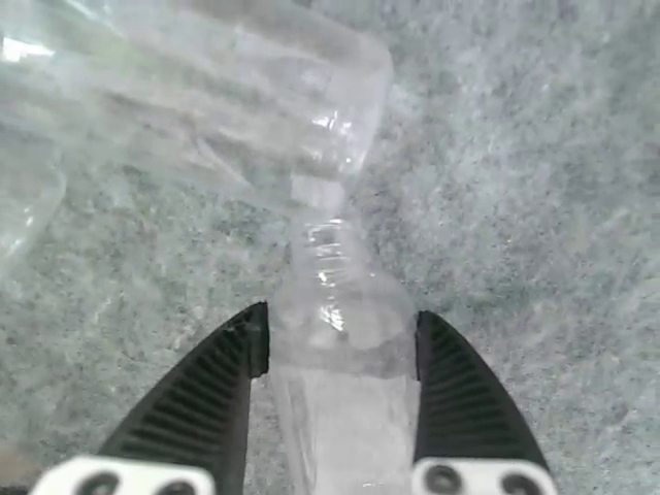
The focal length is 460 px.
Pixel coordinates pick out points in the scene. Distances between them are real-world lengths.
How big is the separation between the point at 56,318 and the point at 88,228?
0.107 ft

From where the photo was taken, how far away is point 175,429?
8.6cm

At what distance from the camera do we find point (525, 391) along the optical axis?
0.164m

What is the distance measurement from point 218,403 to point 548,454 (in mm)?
139

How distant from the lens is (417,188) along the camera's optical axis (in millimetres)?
136

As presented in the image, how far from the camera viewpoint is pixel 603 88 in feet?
0.422

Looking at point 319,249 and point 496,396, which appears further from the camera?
point 319,249

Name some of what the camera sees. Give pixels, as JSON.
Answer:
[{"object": "clear bottle", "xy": [335, 341]}]

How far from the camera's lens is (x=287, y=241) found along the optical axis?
13.8 cm

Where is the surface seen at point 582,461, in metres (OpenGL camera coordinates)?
(0.093, -0.082, -0.179)

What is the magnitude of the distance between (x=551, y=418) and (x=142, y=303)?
0.481ft

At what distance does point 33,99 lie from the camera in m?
0.119

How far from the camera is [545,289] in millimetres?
150

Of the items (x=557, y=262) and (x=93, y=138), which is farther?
(x=557, y=262)

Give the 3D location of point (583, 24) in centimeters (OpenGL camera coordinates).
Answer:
(6.4, 5.9, -12.3)

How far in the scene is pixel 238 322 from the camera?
12.2 centimetres

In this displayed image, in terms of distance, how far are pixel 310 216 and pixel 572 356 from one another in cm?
10.3

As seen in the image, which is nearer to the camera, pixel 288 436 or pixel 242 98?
pixel 242 98
